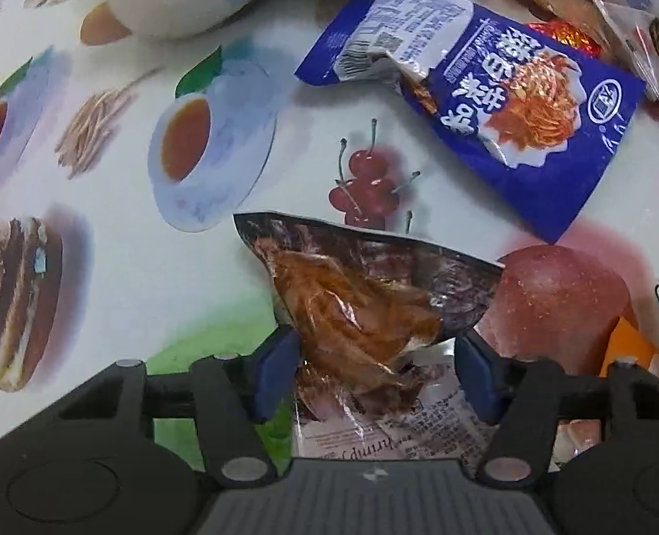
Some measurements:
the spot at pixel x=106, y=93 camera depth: 23.9 cm
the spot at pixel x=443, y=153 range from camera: 21.5 cm
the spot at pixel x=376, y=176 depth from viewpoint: 21.2 cm
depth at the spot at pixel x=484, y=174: 19.5 cm
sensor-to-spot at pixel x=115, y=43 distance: 25.7 cm
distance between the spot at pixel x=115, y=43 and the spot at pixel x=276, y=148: 16.0 cm
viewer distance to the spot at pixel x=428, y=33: 20.7 cm
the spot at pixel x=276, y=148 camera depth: 22.0 cm
